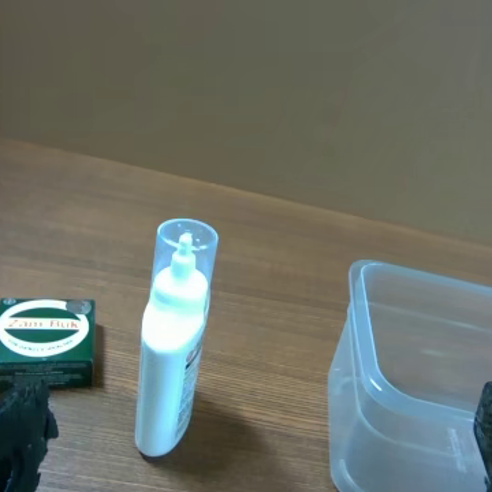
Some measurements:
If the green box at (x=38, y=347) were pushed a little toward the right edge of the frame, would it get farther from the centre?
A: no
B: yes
A
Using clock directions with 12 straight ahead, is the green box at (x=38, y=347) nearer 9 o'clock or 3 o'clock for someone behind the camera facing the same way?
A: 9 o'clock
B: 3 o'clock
A
